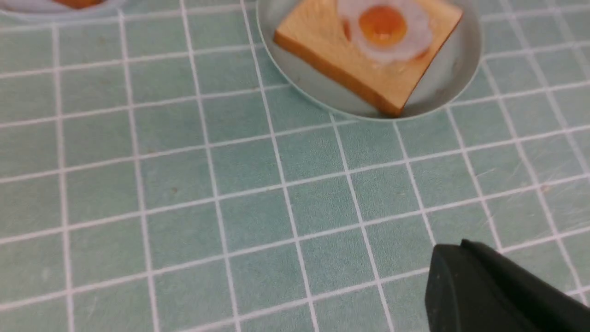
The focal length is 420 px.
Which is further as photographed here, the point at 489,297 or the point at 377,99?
the point at 377,99

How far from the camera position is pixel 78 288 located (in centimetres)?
26.0

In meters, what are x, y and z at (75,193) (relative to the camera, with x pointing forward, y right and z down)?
(0.281, -0.149, 0.015)

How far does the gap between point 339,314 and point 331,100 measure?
157 millimetres

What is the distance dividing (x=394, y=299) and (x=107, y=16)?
30.8cm

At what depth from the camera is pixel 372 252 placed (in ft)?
0.962

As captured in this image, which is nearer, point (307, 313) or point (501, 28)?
point (307, 313)

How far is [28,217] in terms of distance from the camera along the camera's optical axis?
0.889ft

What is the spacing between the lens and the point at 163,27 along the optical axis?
0.339 meters

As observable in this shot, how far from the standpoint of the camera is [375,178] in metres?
0.315

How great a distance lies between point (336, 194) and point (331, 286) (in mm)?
66

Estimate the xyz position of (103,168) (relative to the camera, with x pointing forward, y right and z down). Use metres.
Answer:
(0.289, -0.134, -0.002)

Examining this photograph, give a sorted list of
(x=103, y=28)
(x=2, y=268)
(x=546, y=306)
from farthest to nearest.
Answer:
(x=103, y=28)
(x=2, y=268)
(x=546, y=306)

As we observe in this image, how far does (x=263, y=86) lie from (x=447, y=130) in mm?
153

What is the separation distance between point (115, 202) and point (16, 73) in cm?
12.7

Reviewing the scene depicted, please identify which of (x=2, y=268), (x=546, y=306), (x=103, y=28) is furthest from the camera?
(x=103, y=28)

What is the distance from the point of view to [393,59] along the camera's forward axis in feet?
1.050

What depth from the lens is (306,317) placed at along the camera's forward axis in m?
0.271

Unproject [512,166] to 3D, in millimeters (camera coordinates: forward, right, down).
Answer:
(336, 172, -4)

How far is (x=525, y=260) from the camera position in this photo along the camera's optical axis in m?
0.307

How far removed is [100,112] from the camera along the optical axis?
0.304 m

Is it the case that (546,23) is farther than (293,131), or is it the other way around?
(546,23)

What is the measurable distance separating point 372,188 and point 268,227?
83 millimetres
